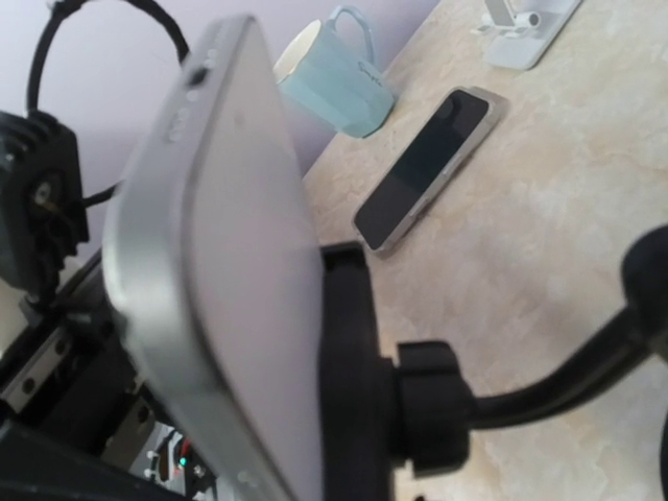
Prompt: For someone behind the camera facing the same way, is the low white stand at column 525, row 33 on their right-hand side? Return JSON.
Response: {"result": "yes"}

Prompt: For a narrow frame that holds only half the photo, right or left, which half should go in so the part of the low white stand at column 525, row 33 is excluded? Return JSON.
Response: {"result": "left"}

